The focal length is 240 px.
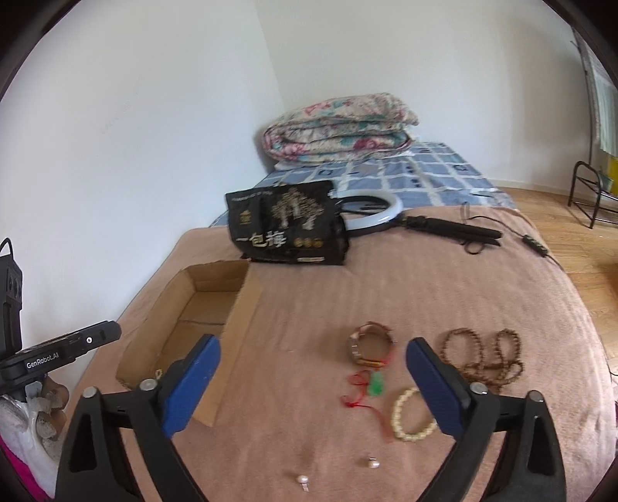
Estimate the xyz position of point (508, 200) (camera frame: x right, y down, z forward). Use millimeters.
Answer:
(586, -200, 497)

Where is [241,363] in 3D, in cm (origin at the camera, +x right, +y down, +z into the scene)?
(-9.3, 13.0, 29.7)

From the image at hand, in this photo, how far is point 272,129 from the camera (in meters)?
0.98

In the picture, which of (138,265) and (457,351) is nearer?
(457,351)

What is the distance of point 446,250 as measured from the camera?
0.39 metres

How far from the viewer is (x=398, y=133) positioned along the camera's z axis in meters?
0.91

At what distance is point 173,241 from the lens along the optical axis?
0.64 metres

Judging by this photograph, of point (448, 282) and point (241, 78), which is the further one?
point (241, 78)

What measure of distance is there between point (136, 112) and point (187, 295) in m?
0.57

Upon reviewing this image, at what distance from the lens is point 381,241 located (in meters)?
0.45

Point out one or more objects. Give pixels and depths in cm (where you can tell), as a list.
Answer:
- ring light (383, 215)
- brown bead necklace (491, 365)
- cream bead bracelet (410, 415)
- green pendant (377, 384): 23.4 cm
- wooden floor (572, 216)
- watch (371, 346): 27.7 cm

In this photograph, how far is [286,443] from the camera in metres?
0.20

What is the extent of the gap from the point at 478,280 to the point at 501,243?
0.14 m

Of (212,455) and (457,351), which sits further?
(457,351)

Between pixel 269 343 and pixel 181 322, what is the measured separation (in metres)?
0.19

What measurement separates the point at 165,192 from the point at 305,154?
0.69 meters

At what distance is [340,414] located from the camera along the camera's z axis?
0.22 m

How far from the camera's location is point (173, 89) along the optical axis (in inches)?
21.12
